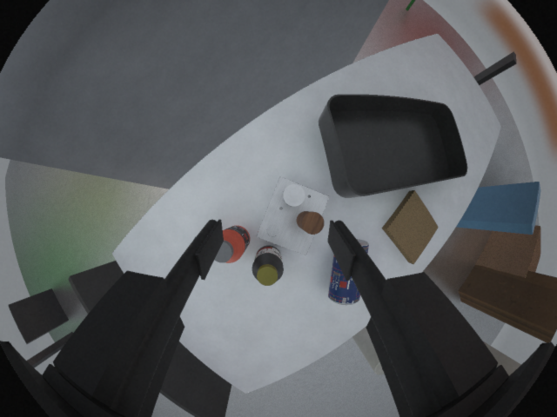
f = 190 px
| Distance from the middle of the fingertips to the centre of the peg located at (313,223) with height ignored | 2.3 inches |
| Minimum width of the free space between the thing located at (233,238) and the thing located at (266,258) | 0.8 inches |
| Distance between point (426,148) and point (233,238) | 20.0 inches |
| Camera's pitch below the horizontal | 88 degrees |
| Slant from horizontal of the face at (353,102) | 90 degrees |
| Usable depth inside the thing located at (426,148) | 2.7 inches |
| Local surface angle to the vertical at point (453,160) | 0 degrees |
